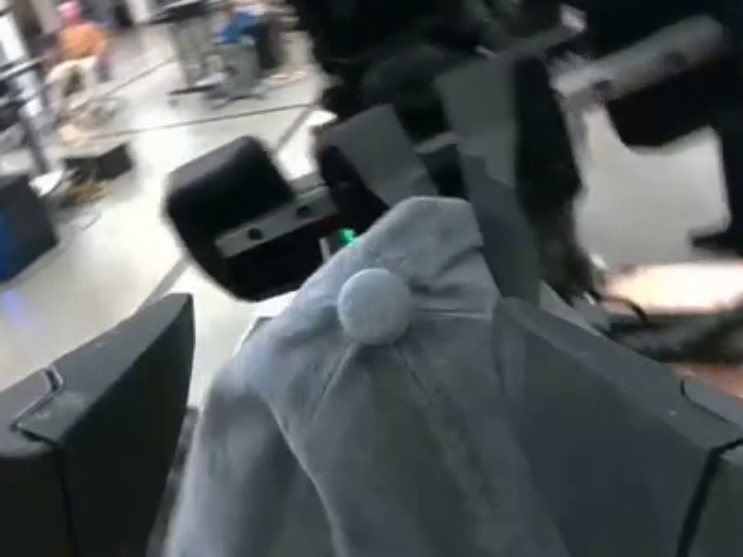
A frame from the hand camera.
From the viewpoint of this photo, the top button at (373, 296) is 12.9 centimeters away.
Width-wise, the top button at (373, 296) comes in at 1.6 centimeters.
